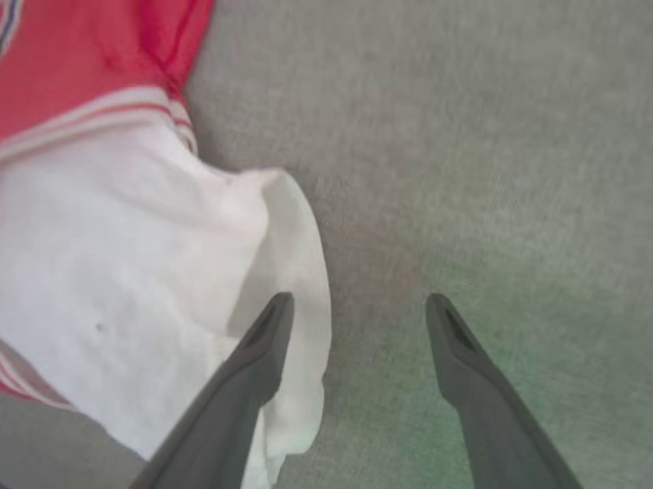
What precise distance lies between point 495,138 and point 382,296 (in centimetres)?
6.0

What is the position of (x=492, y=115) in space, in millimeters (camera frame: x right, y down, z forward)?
(51, -40, 100)

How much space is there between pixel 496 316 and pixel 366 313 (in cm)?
4.0

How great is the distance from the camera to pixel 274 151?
113 millimetres

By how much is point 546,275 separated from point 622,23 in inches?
3.28

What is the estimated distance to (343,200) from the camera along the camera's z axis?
0.11m

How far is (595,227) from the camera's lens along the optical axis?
96 millimetres

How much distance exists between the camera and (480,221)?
0.332ft

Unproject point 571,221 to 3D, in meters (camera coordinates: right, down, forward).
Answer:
(0.075, -0.007, 0.097)

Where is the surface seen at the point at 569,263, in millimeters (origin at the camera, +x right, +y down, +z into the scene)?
(74, 6, 98)

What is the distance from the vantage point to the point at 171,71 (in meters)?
0.12

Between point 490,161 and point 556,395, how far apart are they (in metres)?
0.08

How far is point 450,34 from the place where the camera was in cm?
10.2

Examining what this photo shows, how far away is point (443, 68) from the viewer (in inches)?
4.03

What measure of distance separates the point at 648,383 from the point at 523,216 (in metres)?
0.07

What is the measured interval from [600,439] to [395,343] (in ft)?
0.23

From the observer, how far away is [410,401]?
4.24 inches

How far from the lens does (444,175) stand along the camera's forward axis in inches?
4.03
